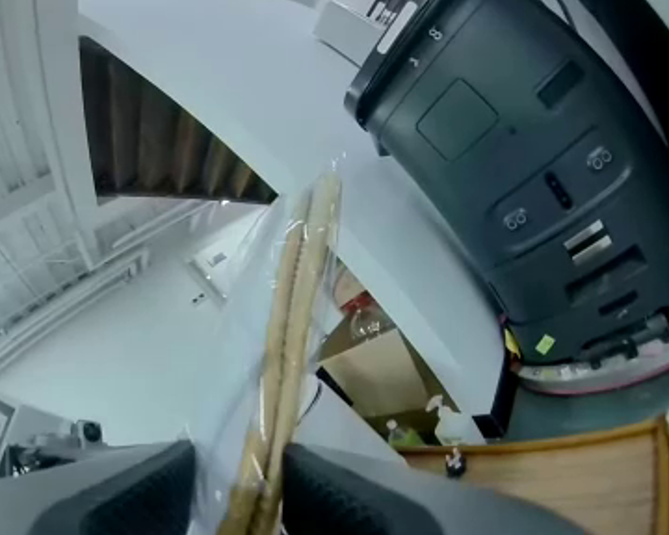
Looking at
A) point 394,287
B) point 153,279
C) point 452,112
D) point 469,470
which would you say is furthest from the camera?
point 153,279

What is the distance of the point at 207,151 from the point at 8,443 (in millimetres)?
2461

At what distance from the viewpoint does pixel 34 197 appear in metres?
1.195

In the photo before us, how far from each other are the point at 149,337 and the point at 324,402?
9.930 ft

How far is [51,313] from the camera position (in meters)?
1.845

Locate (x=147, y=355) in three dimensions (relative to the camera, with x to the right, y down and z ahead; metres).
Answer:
(-2.000, 0.944, 2.493)

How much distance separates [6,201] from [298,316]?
2.358 metres

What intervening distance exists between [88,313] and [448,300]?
11.110 feet

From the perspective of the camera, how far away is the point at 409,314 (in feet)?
2.575

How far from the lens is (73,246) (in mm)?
1973

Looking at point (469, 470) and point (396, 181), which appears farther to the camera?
point (396, 181)

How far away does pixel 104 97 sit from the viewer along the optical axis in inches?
51.59

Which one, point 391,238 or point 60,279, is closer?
point 391,238

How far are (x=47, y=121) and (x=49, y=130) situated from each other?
2.55 inches

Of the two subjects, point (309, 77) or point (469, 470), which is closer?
point (469, 470)

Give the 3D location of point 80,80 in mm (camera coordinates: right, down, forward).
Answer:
(-1254, -1116, 1010)

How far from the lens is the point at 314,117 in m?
0.995

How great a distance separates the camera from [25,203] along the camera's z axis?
44.84 inches

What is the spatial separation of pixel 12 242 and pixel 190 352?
7.036 feet

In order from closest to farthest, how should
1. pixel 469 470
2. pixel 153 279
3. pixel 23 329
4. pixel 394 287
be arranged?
pixel 469 470, pixel 394 287, pixel 23 329, pixel 153 279

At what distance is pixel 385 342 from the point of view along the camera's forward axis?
0.883 metres

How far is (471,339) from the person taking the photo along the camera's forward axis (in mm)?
872

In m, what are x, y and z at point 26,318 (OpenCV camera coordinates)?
(-2.918, 0.394, 1.635)
